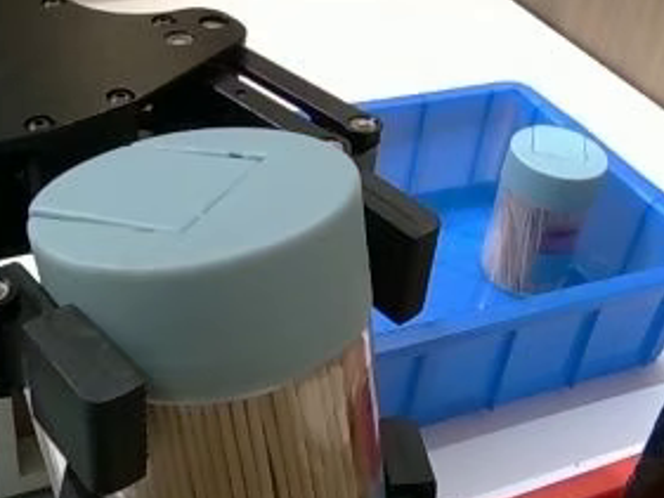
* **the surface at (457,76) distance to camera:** 27.9 in.
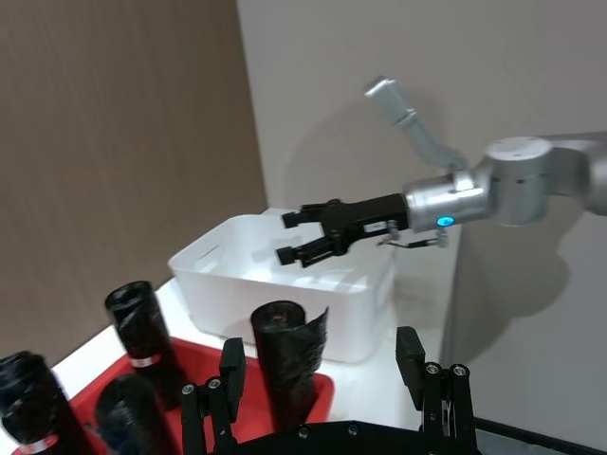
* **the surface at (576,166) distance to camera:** 14.1 in.
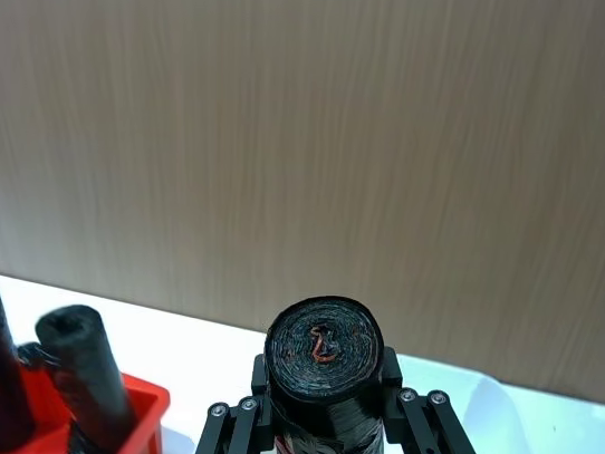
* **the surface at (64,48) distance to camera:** 18.1 in.
